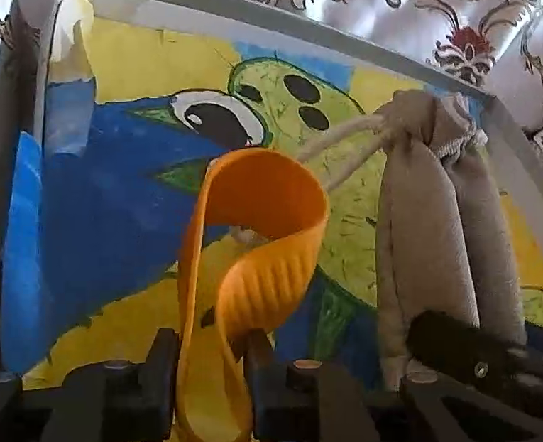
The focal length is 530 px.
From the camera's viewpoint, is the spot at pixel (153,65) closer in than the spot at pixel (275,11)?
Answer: Yes.
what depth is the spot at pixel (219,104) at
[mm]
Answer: 279 mm.
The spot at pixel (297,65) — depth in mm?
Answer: 332 mm.
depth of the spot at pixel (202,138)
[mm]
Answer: 256 mm.
